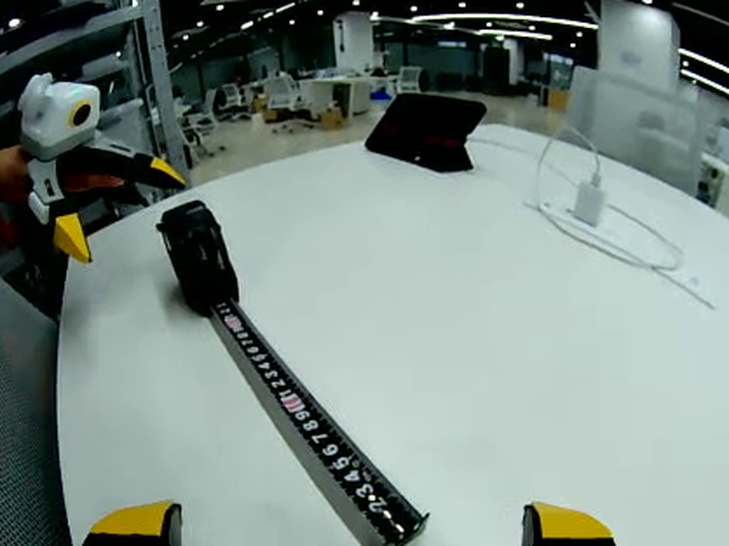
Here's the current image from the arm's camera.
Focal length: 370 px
Question: Please tell me the depth of the surface at x=452, y=538 as seen from the camera. Tell me briefly.
Answer: In camera coordinates, the surface at x=452, y=538 has a depth of 13.8 centimeters.

Question: Distance of the surface at x=405, y=40 from the lens? Tell me briefly.
Answer: The range from the camera to the surface at x=405, y=40 is 508.7 centimeters.

Question: Say whether the surface at x=550, y=346 is located less than 17 centimeters from the camera that shot this.
Answer: No.

Question: What's the length of the vector from the surface at x=258, y=494 to the surface at x=65, y=177? Tell me briefly.
Answer: From the surface at x=258, y=494 to the surface at x=65, y=177 it is 35.3 centimeters.

Question: What depth would a depth sensor at the camera report for the surface at x=239, y=39? Tell me briefly.
Answer: The camera is separated from the surface at x=239, y=39 by 482.4 centimeters.

